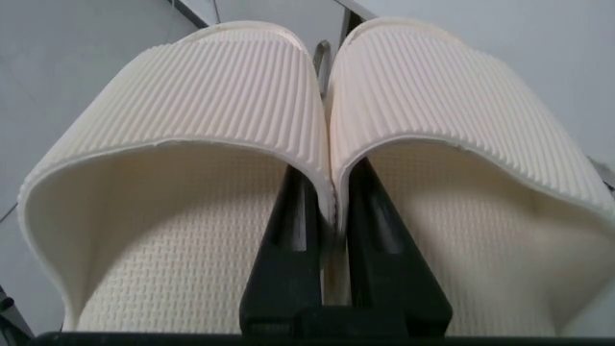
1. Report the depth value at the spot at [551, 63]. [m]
0.38 m
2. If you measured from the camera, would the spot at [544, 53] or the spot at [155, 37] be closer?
the spot at [544, 53]
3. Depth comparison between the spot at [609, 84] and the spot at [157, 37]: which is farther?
the spot at [157, 37]
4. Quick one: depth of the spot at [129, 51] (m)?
1.30 m
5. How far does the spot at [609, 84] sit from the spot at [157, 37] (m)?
1.38 m
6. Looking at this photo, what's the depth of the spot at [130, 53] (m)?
1.29 m
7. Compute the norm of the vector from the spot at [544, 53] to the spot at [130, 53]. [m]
1.41 m
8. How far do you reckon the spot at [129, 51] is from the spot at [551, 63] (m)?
1.43 m
